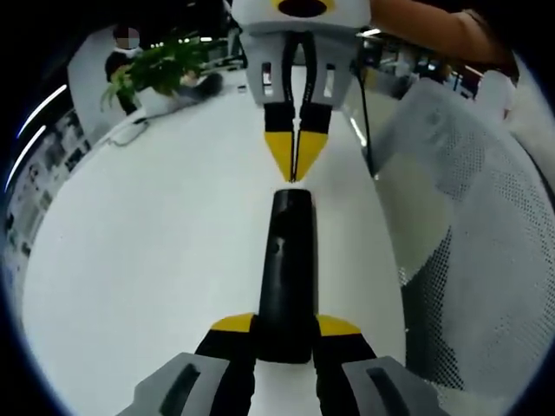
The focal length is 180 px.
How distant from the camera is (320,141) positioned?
0.399 ft

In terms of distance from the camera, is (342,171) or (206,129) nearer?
(342,171)

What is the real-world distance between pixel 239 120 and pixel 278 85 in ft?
0.88

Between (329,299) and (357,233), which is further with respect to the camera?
(357,233)

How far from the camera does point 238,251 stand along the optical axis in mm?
155

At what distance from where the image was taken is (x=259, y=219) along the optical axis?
0.17 metres

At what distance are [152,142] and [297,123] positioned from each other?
13.14 inches

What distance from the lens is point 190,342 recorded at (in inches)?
4.21

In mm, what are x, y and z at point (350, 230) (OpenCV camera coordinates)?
(60, 6, 164)

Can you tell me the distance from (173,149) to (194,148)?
0.06 m

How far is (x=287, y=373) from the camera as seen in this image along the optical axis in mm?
96

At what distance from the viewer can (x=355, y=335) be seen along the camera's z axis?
7.2cm

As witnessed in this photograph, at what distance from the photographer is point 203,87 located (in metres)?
0.46

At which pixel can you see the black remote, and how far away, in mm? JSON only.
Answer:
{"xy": [286, 277], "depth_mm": 118}

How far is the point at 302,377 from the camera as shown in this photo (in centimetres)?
9.4

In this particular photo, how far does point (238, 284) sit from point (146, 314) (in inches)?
3.84

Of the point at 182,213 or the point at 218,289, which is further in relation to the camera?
the point at 182,213

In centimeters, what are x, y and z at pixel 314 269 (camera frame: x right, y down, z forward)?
(2.1, 3.3, 13.1)
